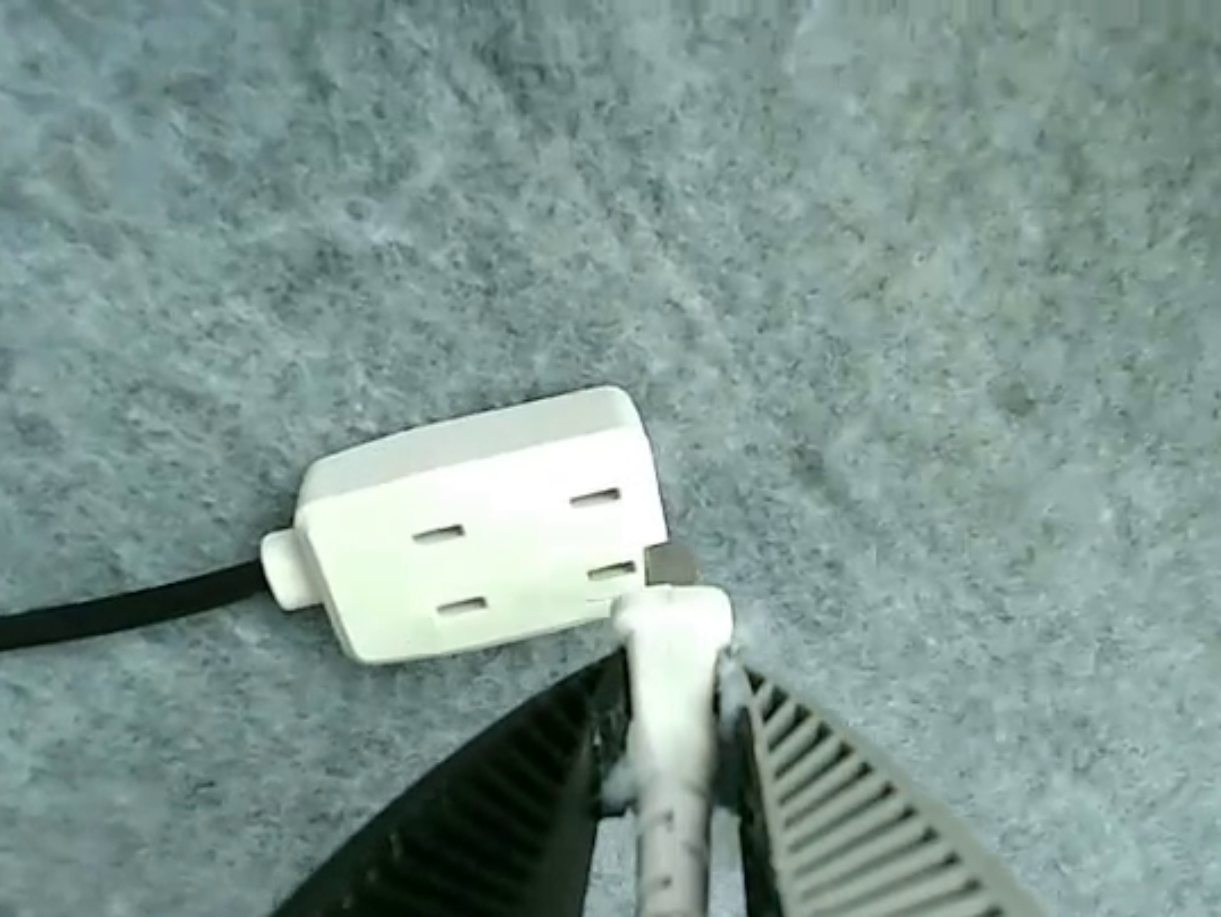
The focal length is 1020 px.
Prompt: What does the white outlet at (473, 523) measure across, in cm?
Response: 3.4 cm.

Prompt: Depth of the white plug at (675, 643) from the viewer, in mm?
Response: 131 mm.

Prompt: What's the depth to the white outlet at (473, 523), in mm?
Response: 141 mm.

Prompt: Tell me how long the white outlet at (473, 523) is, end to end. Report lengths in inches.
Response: 2.3 in.

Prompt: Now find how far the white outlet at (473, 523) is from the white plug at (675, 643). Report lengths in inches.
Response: 1.3 in.

